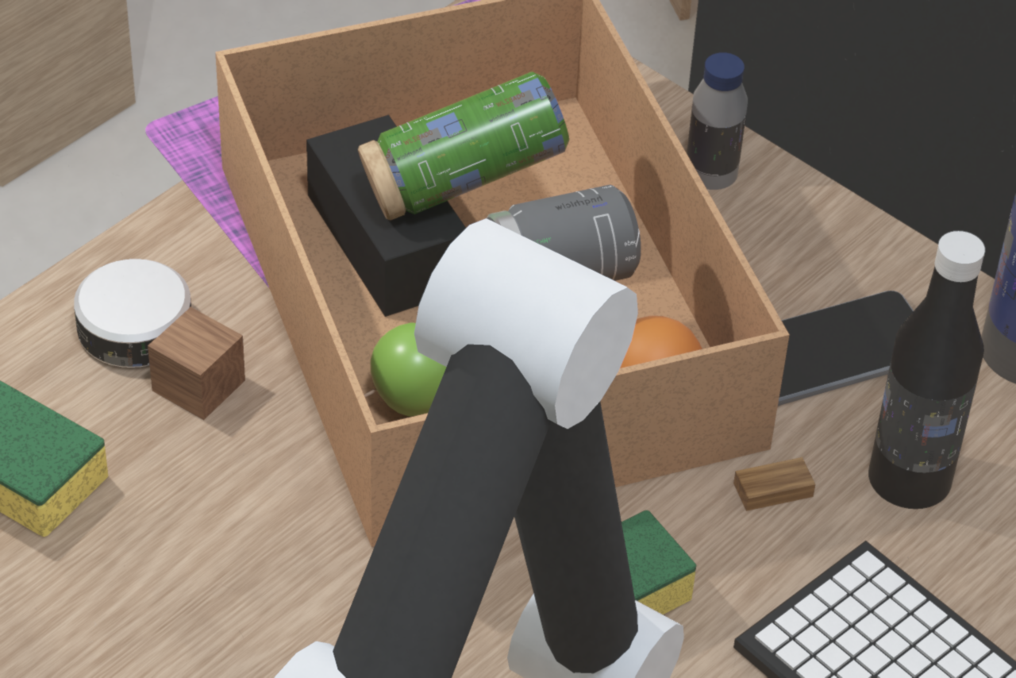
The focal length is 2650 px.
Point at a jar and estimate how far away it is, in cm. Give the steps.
Pixel: (465, 145)
Opposite edges: (370, 184), (559, 107)
Size in pixels = √((559 - 370)² + (184 - 107)²) = 204 px
True size ≈ 14.8 cm
Depth = focal length × true size / size in pixels = 2650 × 14.8 / 204 = 192.3 cm
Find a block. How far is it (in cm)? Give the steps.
Pixel: (774, 483)
Opposite edges: (737, 491), (810, 476)
Size in pixels = √((810 - 737)² + (491 - 476)²) = 75 px
True size ≈ 5.4 cm
Depth = focal length × true size / size in pixels = 2650 × 5.4 / 75 = 190.8 cm
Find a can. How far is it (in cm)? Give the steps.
Pixel: (128, 310)
Opposite edges: (92, 355), (158, 262)
Size in pixels = √((158 - 92)² + (355 - 262)²) = 114 px
True size ≈ 8.7 cm
Depth = focal length × true size / size in pixels = 2650 × 8.7 / 114 = 202.2 cm
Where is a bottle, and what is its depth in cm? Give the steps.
Pixel: (718, 121)
Opposite edges: (690, 117), (744, 124)
Size in pixels = √((744 - 690)² + (124 - 117)²) = 54 px
True size ≈ 4.2 cm
Depth = focal length × true size / size in pixels = 2650 × 4.2 / 54 = 206.1 cm
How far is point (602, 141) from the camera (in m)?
2.115
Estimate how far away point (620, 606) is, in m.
1.561
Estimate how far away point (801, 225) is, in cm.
207.1
